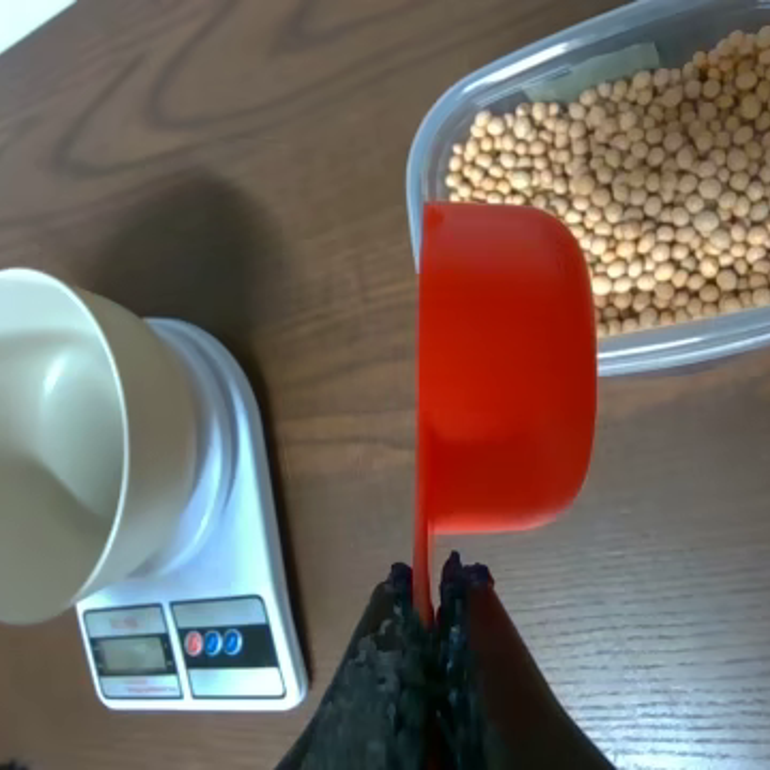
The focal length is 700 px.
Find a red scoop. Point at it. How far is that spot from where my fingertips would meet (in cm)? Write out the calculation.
Where the fingertips would meet: pixel (411, 636), depth ≈ 9.5 cm
Red scoop: pixel (507, 311), depth ≈ 10.0 cm
Ahead = object depth − fingertip depth = 10.0 − 9.5 = 0.5 cm
Right of the fingertips ≈ 1.4 cm
Down from the fingertips ≈ -4.5 cm
Distance = √(ahead² + right² + down²) = √(0.5² + 1.4² + (-4.5)²) = 4.7 cm
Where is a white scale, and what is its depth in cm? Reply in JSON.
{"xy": [189, 629], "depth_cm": 38.0}
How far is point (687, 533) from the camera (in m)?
0.284
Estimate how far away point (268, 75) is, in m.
0.390
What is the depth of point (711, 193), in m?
0.234
